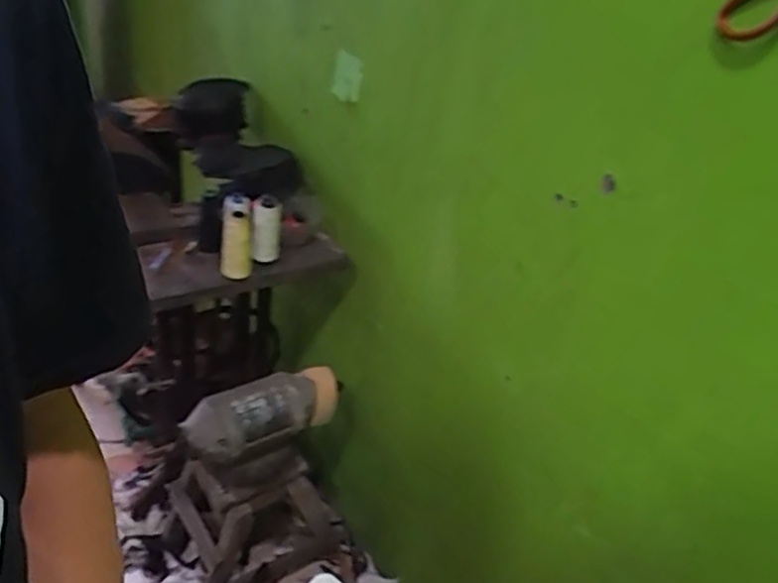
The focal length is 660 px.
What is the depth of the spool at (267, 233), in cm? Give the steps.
Edge pixels: (268, 195), (265, 264)
True size ≈ 11.9 cm
Size in the image = √((268 − 265)² + (264 − 195)²) = 69 px
Distance from the camera = focal length × true size ÷ size in the image = 660 × 11.9 ÷ 69 = 113.8 cm
